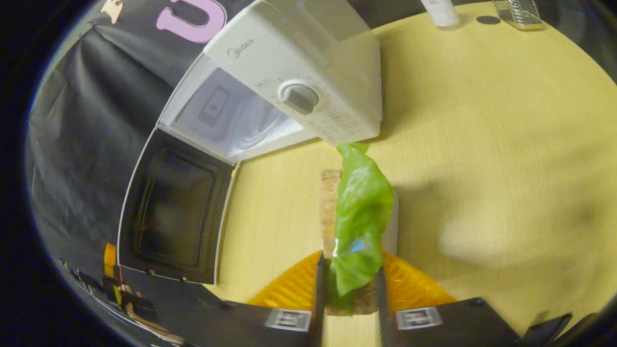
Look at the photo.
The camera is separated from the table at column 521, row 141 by 14.5 centimetres.
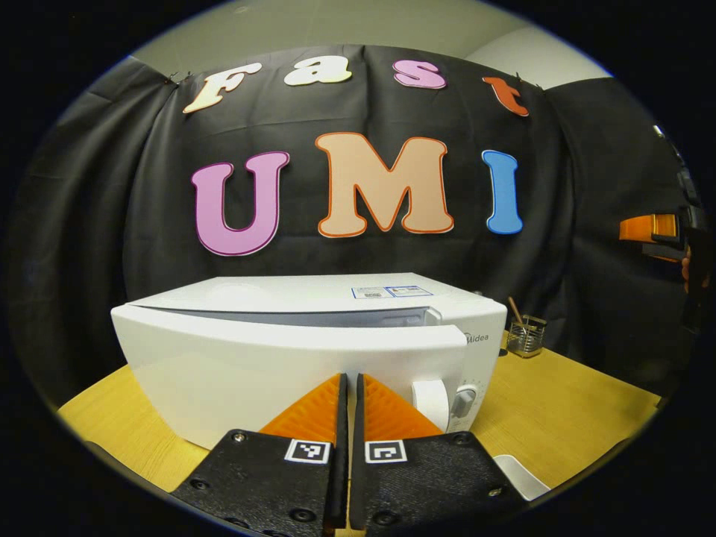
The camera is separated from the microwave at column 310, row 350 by 13.1 centimetres.
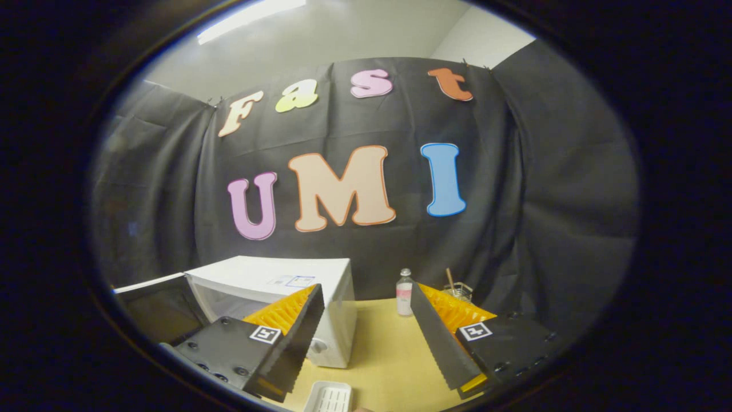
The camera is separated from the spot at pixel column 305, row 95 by 65.2 centimetres.
